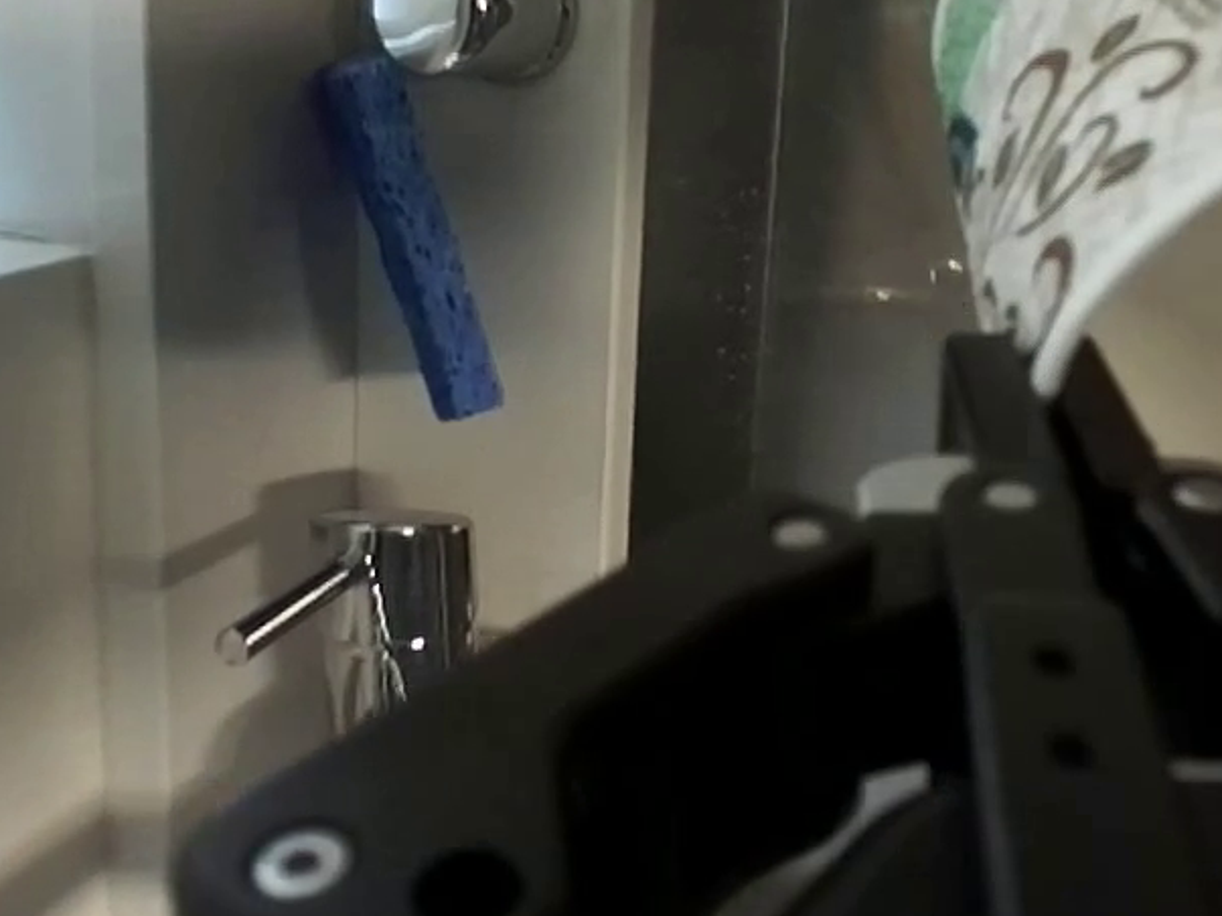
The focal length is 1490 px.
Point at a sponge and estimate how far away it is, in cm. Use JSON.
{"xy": [361, 94], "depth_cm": 43.2}
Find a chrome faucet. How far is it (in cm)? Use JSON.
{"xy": [398, 580], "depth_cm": 44.6}
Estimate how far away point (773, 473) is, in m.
0.68
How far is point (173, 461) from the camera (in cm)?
44.2
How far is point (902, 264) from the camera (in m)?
0.64
